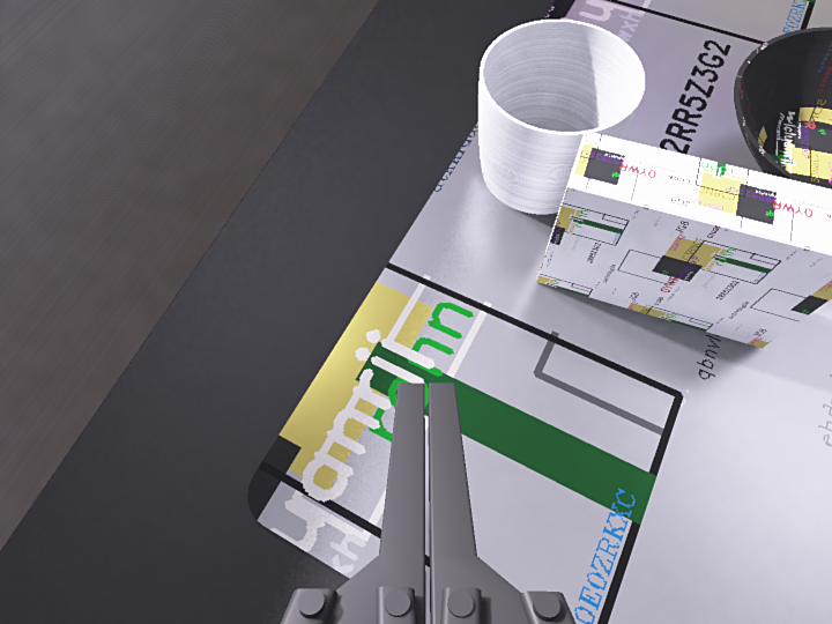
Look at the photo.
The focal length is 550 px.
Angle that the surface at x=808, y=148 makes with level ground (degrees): 0
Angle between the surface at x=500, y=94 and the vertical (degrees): 5
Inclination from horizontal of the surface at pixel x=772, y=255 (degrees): 90
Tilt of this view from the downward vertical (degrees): 26
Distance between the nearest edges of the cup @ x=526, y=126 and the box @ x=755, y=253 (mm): 9
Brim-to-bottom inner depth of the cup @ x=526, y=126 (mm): 63
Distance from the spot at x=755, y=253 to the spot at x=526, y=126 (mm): 107
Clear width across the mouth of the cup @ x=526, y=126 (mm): 74
